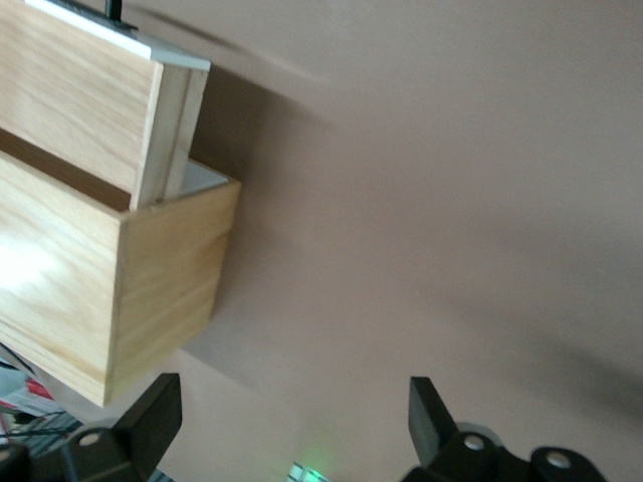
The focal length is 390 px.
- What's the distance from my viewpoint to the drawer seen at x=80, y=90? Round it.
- 40 centimetres
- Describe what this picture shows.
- A tilted view shows light wooden box-like pieces at the upper left against a plain pale surface, with black gripper parts along the bottom edge and a small green glow between them.
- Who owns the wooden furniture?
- I can't tell who owns it from a photo.
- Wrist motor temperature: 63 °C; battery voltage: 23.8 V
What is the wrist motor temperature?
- The wrist motor temperature is 63 °C.
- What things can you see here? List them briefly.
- Wooden boxes, black gripper parts, a plain surface, some clutter
